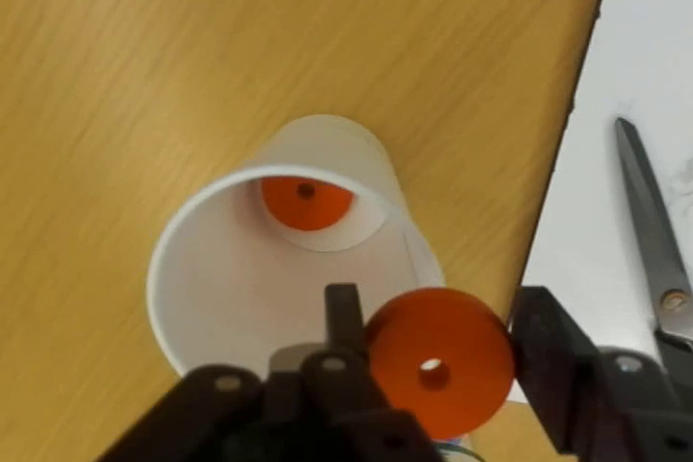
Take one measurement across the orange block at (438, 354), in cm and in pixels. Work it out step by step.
Actual size ≈ 3.6 cm
Edge pixels: (386, 302), (496, 412)
Size in the image = √((496 − 386)² + (412 − 302)²) = 156 px
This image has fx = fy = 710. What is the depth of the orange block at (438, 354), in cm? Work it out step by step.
Depth = focal length × actual size / size in the image = 710 × 3.6 / 156 = 16.4 cm
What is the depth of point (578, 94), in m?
0.271
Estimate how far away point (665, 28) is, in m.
0.257
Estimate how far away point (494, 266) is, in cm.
31.0
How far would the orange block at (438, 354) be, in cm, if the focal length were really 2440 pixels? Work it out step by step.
Depth = focal length × actual size / size in the image = 2440 × 3.6 / 156 = 56.3 cm
